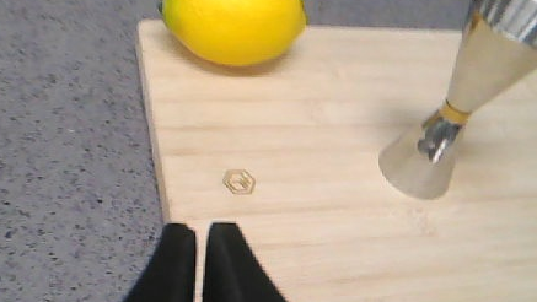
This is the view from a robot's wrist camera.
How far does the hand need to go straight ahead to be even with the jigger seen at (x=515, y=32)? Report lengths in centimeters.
18.1 cm.

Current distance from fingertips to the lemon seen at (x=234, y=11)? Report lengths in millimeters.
244 mm.

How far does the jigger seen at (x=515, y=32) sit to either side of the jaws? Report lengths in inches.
Right: 5.9 in.

